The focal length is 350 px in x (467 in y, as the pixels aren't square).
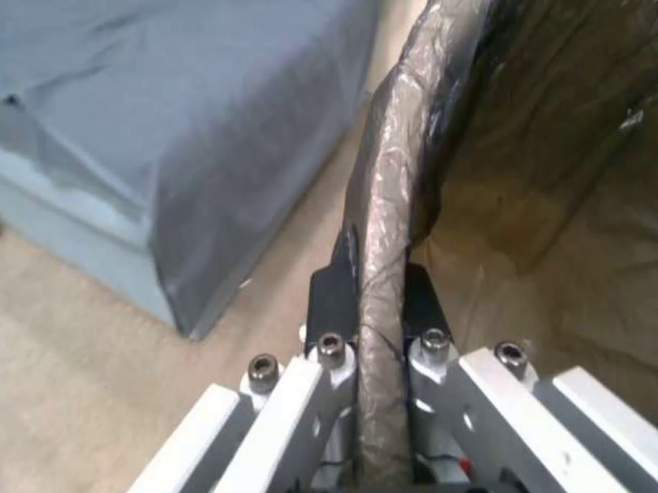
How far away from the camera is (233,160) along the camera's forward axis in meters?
0.491

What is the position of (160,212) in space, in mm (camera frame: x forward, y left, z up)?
(401, 191, 28)

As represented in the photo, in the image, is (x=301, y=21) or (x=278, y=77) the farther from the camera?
(x=301, y=21)

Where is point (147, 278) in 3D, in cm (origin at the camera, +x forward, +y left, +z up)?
(55.0, 28.1, -3.8)

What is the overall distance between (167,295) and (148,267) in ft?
0.365

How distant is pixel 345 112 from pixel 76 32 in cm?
49.7

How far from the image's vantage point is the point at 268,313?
658 millimetres

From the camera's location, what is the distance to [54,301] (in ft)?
2.173

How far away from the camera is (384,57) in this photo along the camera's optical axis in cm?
106.1

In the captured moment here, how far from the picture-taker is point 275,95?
0.549 meters

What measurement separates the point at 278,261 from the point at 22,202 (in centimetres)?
46.8

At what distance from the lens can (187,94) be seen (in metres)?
0.477

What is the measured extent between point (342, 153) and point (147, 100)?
1.847ft

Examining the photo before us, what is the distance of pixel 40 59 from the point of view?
20.51 inches

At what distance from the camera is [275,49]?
579 millimetres

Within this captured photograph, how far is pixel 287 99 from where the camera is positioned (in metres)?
0.576

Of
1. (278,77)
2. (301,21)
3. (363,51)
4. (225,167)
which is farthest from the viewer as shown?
(363,51)

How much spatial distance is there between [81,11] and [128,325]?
43.1 centimetres

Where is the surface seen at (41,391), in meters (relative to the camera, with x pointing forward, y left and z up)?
(0.559, 0.454, -0.172)

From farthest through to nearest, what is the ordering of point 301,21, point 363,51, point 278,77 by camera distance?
point 363,51 → point 301,21 → point 278,77

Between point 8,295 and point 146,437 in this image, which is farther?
point 8,295

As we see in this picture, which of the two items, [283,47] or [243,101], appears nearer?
[243,101]

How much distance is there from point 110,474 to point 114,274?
24.4cm
